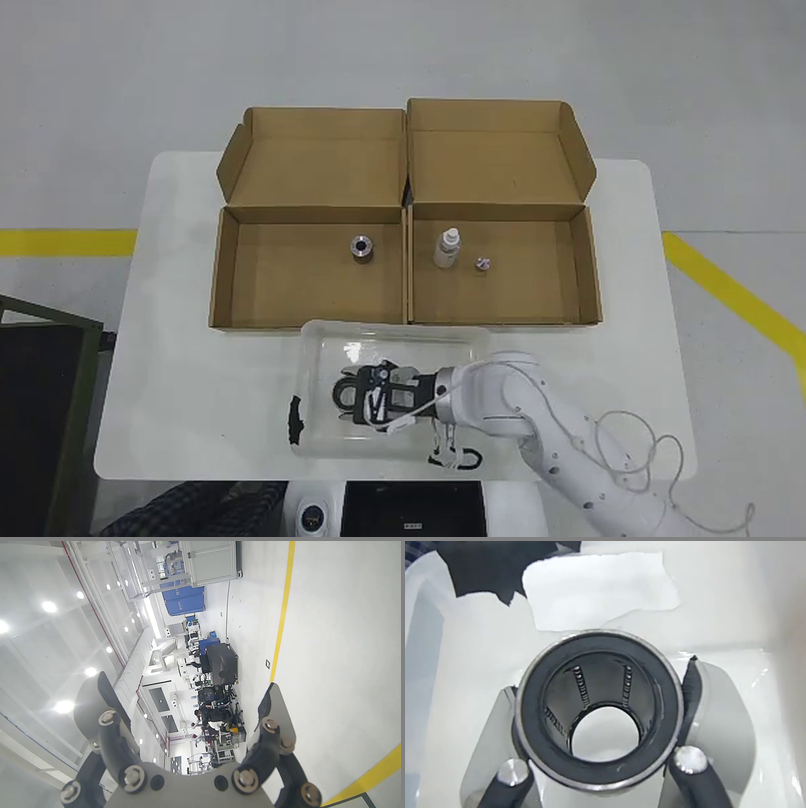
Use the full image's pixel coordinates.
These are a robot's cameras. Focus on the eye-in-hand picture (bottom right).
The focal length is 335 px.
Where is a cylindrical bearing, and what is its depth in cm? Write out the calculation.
Location: (541, 743)
Opposite edges: (516, 711), (683, 711)
Span in pixels = 683 - 516 = 167 px
Physical span ≈ 5.1 cm
Distance from the camera = focal length * physical span / span in pixels = 335 * 5.1 / 167 = 10.2 cm
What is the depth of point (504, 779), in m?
0.09
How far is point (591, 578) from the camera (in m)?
0.16
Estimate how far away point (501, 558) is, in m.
0.14
